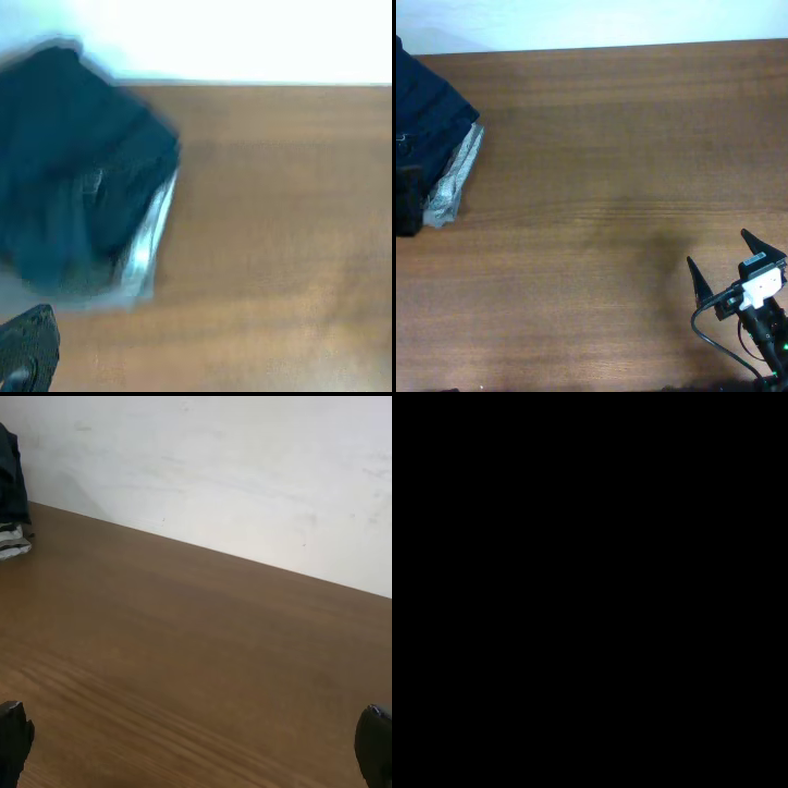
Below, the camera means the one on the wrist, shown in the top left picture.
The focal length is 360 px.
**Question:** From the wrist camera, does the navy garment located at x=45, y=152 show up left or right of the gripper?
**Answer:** Left.

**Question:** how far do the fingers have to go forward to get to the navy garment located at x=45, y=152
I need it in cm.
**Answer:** 30.4 cm.

